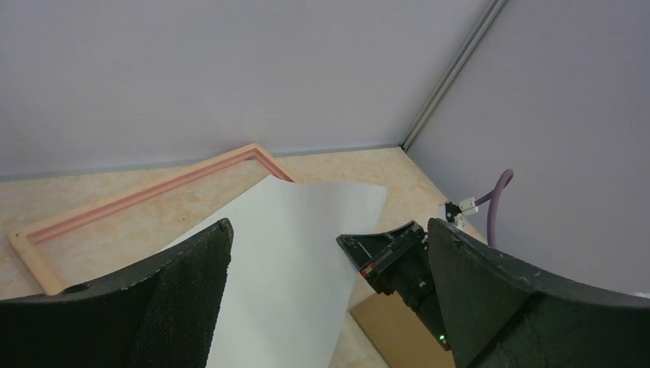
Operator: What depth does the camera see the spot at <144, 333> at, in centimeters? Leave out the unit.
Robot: 7.7
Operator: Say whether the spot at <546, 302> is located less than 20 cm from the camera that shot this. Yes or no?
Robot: Yes
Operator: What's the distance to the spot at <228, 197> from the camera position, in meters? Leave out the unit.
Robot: 0.620
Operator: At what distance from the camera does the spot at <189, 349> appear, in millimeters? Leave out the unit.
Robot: 102
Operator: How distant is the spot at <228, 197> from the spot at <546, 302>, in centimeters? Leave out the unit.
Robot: 60.1
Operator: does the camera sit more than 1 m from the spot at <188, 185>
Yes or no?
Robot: No
